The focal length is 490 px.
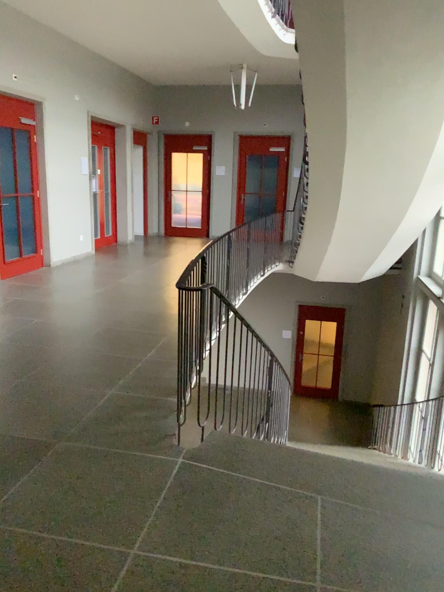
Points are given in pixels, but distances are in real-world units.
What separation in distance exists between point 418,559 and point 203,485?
0.97 m

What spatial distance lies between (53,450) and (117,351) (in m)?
1.51

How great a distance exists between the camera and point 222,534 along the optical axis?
205 centimetres

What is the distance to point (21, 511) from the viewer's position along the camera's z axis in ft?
7.00

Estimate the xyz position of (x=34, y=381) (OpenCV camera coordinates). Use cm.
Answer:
(-131, 65, 346)

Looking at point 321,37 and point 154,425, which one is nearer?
point 154,425

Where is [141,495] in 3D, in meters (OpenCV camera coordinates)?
(-0.37, 0.95, 2.28)

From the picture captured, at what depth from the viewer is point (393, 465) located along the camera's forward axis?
2.63 metres

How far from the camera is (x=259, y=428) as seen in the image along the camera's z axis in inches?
157

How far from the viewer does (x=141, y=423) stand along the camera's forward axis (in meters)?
2.94

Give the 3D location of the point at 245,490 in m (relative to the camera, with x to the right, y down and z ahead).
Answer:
(0.11, 0.96, 2.35)

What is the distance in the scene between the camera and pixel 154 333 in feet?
15.0

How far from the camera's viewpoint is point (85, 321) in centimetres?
484

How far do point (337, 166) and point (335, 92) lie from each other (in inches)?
33.2

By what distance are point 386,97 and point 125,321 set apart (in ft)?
10.1

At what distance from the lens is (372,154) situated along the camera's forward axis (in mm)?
4559

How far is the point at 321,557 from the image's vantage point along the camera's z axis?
1.94 meters

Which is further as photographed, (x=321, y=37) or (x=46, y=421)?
(x=321, y=37)

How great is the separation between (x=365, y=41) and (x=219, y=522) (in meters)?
3.18

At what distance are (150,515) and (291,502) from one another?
0.65m
